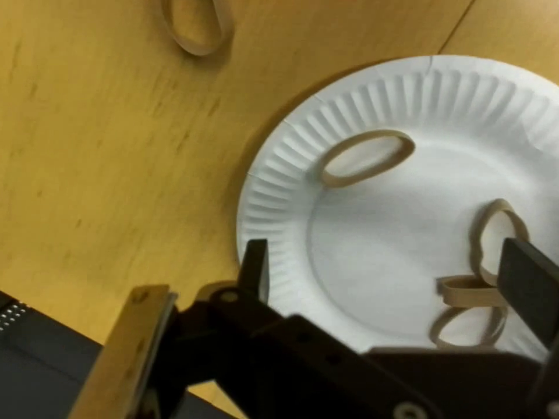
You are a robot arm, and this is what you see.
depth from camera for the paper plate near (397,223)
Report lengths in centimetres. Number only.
25.9
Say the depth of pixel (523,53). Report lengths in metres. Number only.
0.204
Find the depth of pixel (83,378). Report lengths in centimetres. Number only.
39.6
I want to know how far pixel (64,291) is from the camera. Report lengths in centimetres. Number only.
36.5
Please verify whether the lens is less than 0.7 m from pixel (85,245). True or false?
true
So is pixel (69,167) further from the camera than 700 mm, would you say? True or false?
false
